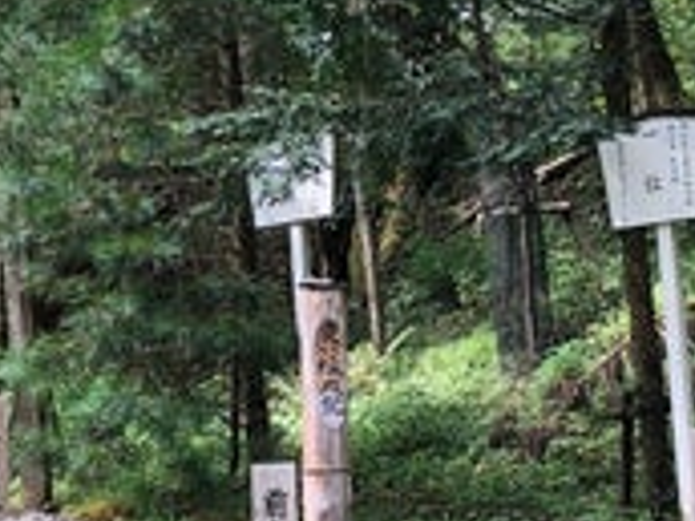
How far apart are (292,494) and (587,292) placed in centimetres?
1176

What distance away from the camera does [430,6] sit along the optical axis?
9.59 meters

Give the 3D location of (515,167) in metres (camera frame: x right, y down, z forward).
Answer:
(0.94, -0.52, 10.04)

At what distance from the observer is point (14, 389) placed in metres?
11.7

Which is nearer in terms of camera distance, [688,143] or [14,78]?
[688,143]

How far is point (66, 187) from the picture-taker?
10.7 meters

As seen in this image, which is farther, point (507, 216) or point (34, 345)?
point (507, 216)

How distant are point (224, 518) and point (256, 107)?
326 cm

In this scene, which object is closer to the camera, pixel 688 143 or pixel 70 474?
pixel 688 143

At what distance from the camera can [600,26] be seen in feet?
31.1

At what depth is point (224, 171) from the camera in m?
10.4

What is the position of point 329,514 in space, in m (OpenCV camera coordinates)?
(-0.07, 0.94, 6.59)

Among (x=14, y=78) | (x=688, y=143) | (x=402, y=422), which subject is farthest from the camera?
(x=402, y=422)

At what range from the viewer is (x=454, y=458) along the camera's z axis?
1346 cm

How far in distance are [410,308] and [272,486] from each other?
13636 mm

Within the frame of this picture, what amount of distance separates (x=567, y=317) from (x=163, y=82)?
7.62 metres

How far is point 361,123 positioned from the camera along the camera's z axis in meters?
9.38

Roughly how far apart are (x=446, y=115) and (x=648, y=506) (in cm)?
294

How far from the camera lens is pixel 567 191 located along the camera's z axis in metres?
19.8

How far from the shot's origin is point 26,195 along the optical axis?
10.6 m

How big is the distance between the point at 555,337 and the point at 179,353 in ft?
20.0

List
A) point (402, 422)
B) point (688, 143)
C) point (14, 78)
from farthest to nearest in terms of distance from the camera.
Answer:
point (402, 422)
point (14, 78)
point (688, 143)

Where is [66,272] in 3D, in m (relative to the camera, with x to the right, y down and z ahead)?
(-1.88, 0.08, 11.94)
